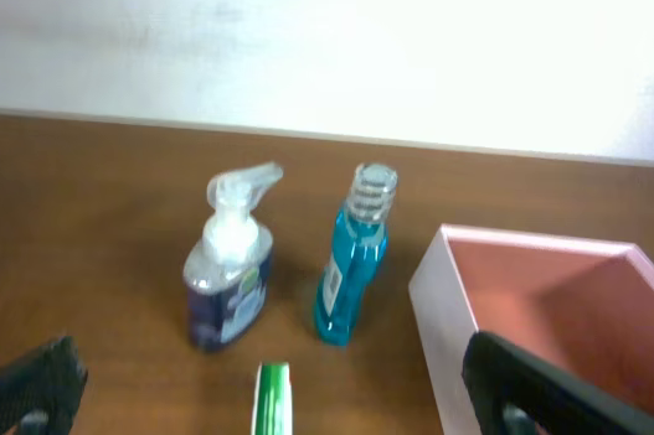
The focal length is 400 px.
If the image were flipped only top to bottom, which side of the blue mouthwash bottle at (360,228) would the soap pump bottle at (228,263) be on, right or left? Answer: left
Someone sharing the camera's viewpoint is told to glance toward the soap pump bottle at (228,263). With 12 o'clock straight ahead, should they glance nearer 3 o'clock or 9 o'clock? Answer: 9 o'clock
